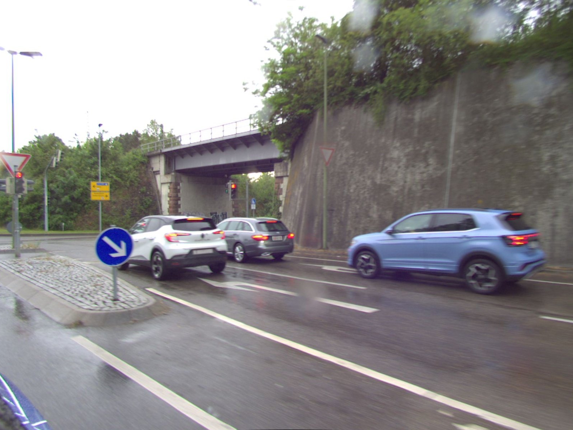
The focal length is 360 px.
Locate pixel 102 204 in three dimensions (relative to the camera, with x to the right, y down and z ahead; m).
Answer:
(-19.36, -1.13, 37.97)

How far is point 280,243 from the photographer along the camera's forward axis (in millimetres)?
11457

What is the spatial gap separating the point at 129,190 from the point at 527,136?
1539 inches

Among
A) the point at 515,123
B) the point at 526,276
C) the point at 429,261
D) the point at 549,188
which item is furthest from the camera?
the point at 515,123

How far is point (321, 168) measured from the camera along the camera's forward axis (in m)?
14.8

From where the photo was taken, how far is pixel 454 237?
685cm

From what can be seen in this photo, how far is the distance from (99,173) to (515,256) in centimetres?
4054

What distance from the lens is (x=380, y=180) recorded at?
12566 millimetres

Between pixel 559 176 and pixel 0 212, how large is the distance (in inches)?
1620

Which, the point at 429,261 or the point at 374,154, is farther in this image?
the point at 374,154

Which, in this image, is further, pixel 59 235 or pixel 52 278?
pixel 59 235

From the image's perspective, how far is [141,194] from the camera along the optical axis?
40.8 meters

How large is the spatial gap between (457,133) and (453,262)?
5582mm

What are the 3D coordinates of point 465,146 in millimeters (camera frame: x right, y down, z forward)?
(5358, -2000, 10608)

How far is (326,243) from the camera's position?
14016mm

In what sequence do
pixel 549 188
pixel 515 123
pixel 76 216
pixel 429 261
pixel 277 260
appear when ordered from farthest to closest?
pixel 76 216, pixel 277 260, pixel 515 123, pixel 549 188, pixel 429 261

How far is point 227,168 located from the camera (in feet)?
127

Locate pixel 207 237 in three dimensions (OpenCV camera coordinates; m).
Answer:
(-1.91, 0.52, 8.69)

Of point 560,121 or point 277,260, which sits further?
point 277,260

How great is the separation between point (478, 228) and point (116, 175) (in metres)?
40.7

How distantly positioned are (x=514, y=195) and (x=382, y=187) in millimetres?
4120

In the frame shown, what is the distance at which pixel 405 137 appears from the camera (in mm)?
12204

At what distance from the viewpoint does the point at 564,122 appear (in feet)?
29.1
